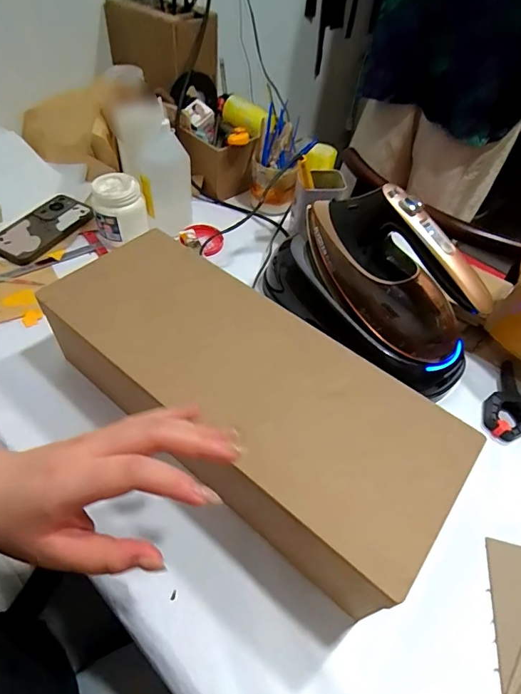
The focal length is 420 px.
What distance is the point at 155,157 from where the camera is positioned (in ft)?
2.270

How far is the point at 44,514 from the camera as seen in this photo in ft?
0.798

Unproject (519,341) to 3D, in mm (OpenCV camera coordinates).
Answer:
(323, -7, 521)

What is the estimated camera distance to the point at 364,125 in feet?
4.198

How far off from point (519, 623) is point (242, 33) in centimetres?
104.9

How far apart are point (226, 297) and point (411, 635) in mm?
373

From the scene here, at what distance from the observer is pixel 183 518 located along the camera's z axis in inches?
16.54

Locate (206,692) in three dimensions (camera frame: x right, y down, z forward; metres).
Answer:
(-0.044, 0.280, 0.338)

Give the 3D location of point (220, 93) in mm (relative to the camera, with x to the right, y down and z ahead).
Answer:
(-81, -514, 846)

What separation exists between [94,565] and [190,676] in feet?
0.588

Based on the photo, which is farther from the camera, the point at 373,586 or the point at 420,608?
the point at 420,608

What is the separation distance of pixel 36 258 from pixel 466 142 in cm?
100.1

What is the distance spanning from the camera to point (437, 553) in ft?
1.358

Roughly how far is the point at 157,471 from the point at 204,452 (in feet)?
0.103

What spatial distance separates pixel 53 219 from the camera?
0.697 meters

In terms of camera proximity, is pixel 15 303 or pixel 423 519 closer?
pixel 423 519

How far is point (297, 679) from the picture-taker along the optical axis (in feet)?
1.129

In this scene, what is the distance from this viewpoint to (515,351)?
1.728ft

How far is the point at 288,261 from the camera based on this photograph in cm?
60.1

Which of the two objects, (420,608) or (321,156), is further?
(321,156)

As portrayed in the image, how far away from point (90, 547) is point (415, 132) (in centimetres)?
122.8

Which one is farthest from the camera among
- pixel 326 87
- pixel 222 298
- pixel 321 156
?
pixel 326 87

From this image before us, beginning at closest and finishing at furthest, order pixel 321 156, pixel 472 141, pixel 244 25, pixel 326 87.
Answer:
1. pixel 321 156
2. pixel 244 25
3. pixel 472 141
4. pixel 326 87
